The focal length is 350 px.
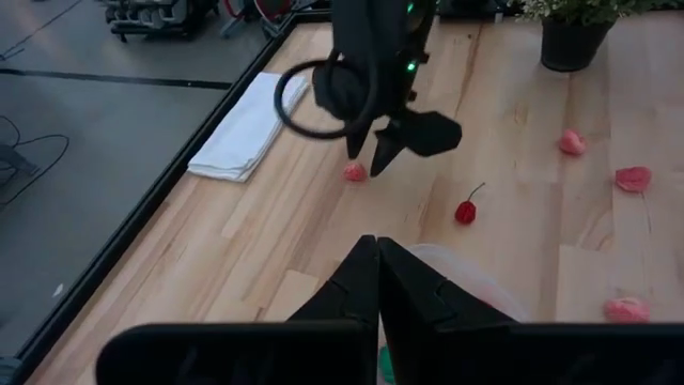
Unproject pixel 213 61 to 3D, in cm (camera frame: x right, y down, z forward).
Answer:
(-102.7, -104.8, 268.6)

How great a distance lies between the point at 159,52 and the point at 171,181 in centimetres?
307.2

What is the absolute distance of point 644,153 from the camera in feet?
1.30

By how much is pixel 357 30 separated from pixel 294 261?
0.864 feet

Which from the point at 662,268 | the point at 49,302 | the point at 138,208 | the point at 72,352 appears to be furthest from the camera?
the point at 49,302

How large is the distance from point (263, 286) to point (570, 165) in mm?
390

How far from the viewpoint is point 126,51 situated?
318.2 centimetres

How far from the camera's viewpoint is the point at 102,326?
16.54 inches

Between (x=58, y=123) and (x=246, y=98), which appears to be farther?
(x=58, y=123)

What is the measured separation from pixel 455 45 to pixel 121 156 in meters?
2.30

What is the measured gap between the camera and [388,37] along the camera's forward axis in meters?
0.26

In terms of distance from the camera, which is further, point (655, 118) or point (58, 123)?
point (58, 123)

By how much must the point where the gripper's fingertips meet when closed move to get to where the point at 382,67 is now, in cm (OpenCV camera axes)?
(2.5, -14.0, 21.7)

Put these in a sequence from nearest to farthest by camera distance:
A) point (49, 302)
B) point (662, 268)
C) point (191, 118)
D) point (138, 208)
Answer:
point (662, 268), point (138, 208), point (49, 302), point (191, 118)

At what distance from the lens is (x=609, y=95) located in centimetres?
45.8

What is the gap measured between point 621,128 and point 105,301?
68.7cm

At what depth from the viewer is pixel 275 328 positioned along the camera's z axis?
0.04m

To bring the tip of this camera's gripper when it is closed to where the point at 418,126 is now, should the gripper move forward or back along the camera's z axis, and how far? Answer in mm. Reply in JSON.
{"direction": "forward", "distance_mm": 225}

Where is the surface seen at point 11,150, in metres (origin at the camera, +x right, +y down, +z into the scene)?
(-2.274, -0.310, 2.336)

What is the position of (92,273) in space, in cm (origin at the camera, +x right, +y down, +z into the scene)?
(-33.3, 10.2, 45.2)

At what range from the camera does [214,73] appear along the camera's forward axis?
2.58 meters

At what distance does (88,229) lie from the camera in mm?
1882

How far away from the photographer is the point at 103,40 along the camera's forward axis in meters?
3.46

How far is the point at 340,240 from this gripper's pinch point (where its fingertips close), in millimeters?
311

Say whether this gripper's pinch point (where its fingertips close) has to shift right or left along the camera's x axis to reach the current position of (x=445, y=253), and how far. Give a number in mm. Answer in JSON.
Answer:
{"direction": "right", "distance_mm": 100}

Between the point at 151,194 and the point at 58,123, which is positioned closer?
the point at 151,194

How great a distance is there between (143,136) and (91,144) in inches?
16.88
